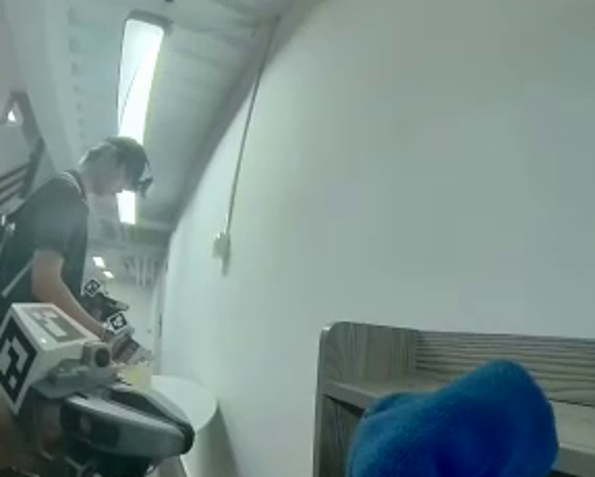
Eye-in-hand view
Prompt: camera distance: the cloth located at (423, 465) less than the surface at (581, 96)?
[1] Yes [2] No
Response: 1

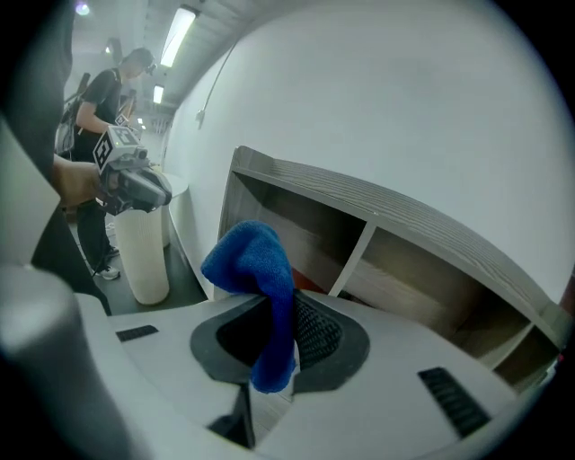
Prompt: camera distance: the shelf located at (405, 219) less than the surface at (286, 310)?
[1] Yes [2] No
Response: 2

